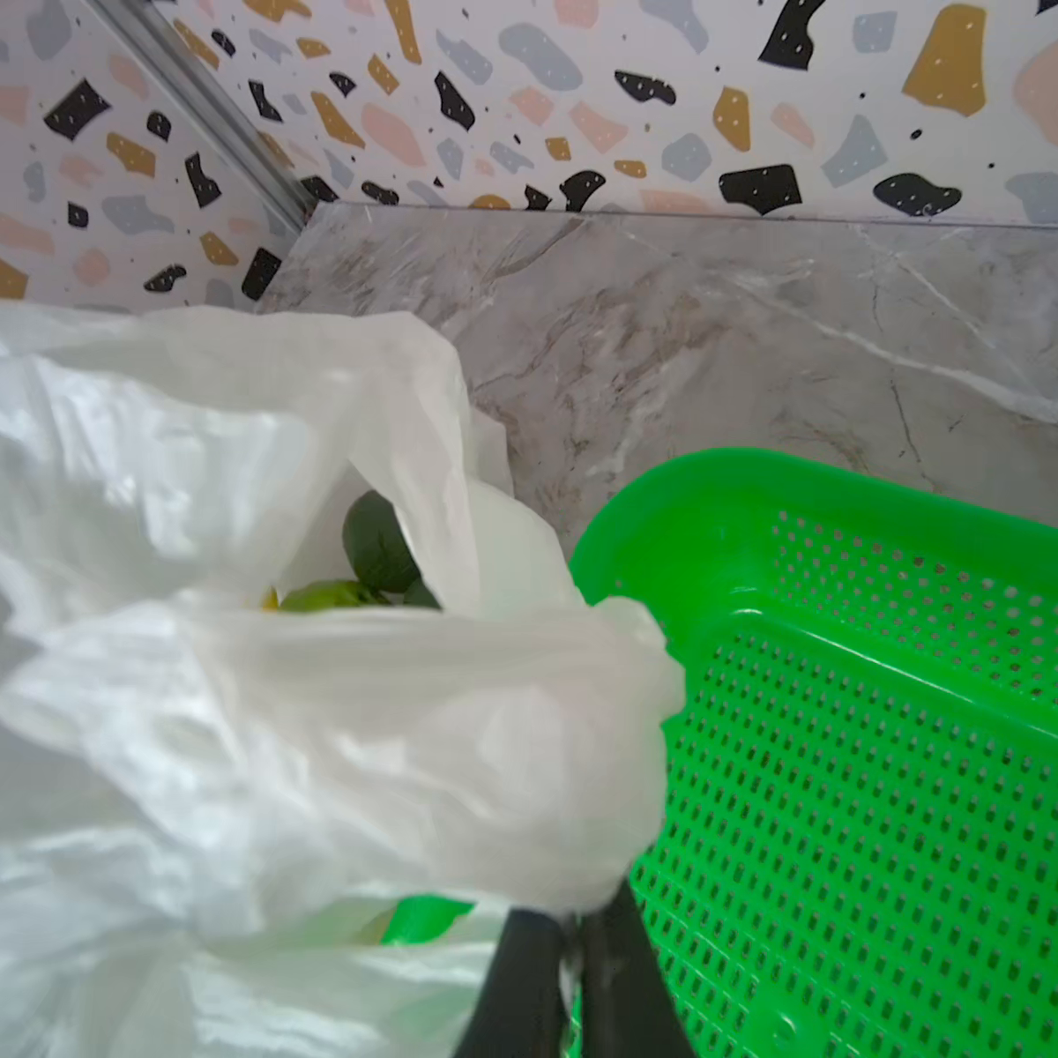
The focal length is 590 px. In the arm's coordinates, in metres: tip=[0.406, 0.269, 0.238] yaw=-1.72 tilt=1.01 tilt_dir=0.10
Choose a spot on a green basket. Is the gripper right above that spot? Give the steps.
Green basket: at (1054, 777)
Going straight down, the gripper lands at: (741, 866)
Offset right in the picture: about 0.128 m
Offset up in the picture: about 0.029 m
Picture right, in the arm's axes = (cos(yaw), sin(yaw)) = (cos(-1.72), sin(-1.72)) = (-0.149, -0.989)
Picture up, in the arm's axes = (-sin(yaw), cos(yaw)) = (0.989, -0.149)
Move = offset right * picture right + offset up * picture up = 0.128 * (-0.149, -0.989) + 0.029 * (0.989, -0.149) = (0.010, -0.131) m
New position = tip + move = (0.406, 0.269) + (0.010, -0.131) = (0.416, 0.138) m
Distance to move = sqrt(0.010^2 + (-0.131)^2) = 0.131 m
Lined up (within 0.02 m)? 0.131 >= 0.02, so no
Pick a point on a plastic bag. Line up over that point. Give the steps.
Plastic bag: at (19, 453)
Going straight down, the gripper lands at: (741, 866)
Offset right in the picture: about -0.056 m
Offset up in the picture: about 0.047 m
Picture right, in the arm's axes = (cos(yaw), sin(yaw)) = (cos(-1.72), sin(-1.72)) = (-0.149, -0.989)
Picture up, in the arm's axes = (-sin(yaw), cos(yaw)) = (0.989, -0.149)
Move = offset right * picture right + offset up * picture up = -0.056 * (-0.149, -0.989) + 0.047 * (0.989, -0.149) = (0.055, 0.048) m
New position = tip + move = (0.406, 0.269) + (0.055, 0.048) = (0.461, 0.317) m
Distance to move = sqrt(0.055^2 + 0.048^2) = 0.073 m
Already lined up (within 0.02 m)? 0.073 >= 0.02, so no
